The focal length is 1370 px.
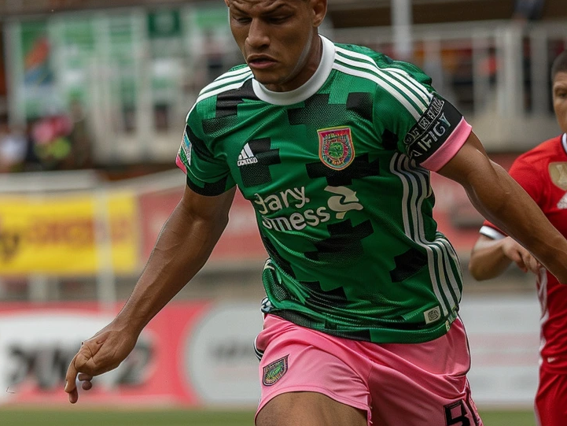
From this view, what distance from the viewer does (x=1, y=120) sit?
27302mm

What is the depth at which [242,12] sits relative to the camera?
4484 mm

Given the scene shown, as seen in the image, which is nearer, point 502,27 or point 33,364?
point 33,364

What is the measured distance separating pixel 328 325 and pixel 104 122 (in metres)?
19.3

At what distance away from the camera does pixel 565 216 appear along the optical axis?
626cm

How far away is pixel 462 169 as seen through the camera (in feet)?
15.0

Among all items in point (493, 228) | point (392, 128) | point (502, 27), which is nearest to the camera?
point (392, 128)

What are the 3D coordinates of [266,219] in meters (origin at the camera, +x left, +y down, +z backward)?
(0.06, 0.02, -4.92)

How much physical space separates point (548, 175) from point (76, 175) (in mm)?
16305

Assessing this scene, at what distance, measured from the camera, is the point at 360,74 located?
4.69m

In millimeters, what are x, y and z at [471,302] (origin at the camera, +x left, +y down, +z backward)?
(-1923, 919, -13917)

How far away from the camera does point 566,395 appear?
6.30m

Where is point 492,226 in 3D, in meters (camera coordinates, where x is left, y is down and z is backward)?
(-0.97, 0.06, -6.33)

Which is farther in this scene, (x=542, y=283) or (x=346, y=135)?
(x=542, y=283)

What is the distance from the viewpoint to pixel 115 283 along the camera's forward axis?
16115 mm

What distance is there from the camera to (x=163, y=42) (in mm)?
23561

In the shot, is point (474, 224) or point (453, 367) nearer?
point (453, 367)

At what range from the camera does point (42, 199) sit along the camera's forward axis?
16887 millimetres

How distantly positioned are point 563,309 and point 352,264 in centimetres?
183

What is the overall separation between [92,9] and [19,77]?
2294 mm

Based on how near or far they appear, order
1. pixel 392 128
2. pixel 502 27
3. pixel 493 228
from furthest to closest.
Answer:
pixel 502 27 → pixel 493 228 → pixel 392 128

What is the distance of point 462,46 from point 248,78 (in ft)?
54.0

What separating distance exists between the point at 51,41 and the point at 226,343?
12.5m
